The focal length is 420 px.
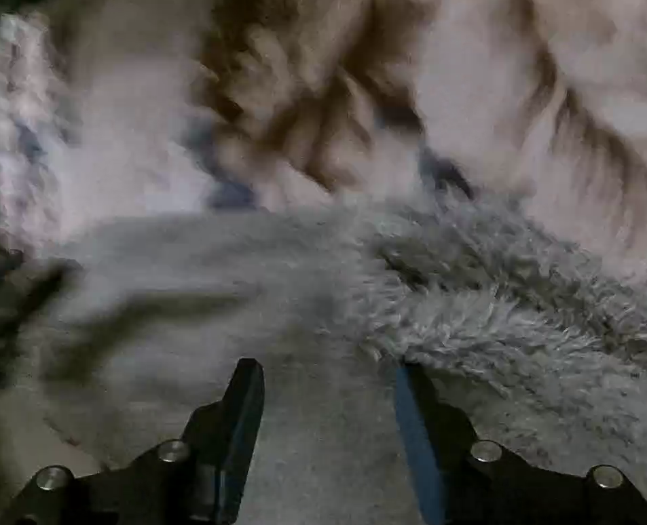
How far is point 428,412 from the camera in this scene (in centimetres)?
9.0

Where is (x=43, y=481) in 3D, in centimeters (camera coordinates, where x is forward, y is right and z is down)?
(5.8, -5.4, 4.2)

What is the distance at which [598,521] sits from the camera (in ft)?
0.15

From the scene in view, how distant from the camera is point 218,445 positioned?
0.08 m

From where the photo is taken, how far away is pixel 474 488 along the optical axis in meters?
0.06

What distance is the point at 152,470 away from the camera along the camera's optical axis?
6.6 cm

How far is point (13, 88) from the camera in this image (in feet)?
0.78

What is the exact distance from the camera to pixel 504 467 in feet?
0.21

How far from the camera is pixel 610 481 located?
54mm

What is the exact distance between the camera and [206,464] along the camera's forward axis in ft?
0.23
